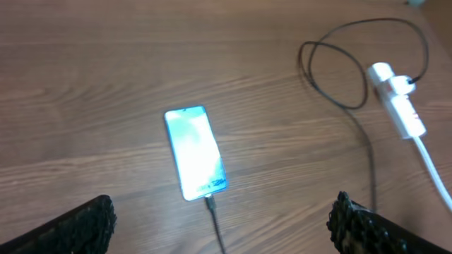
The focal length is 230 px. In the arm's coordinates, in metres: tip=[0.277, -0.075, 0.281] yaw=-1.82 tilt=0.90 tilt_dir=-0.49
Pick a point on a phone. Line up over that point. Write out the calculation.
Phone: at (200, 166)
Going straight down, the gripper lands at: (170, 220)
Offset right in the image ≈ 0.040 m
Offset up in the image ≈ 0.087 m
Image right, in the arm's axes = (cos(yaw), sin(yaw)) = (cos(-1.82), sin(-1.82)) = (-0.247, -0.969)
Image up, in the arm's axes = (-sin(yaw), cos(yaw)) = (0.969, -0.247)
Move = offset right * image right + offset up * image up = 0.040 * (-0.247, -0.969) + 0.087 * (0.969, -0.247) = (0.074, -0.060) m
Goal = tip + move = (0.277, -0.075) + (0.074, -0.060) = (0.351, -0.135) m
Distance to move = sqrt(0.074^2 + (-0.060)^2) = 0.095 m
Lined up before the move (within 0.02 m)? 0.095 >= 0.02, so no
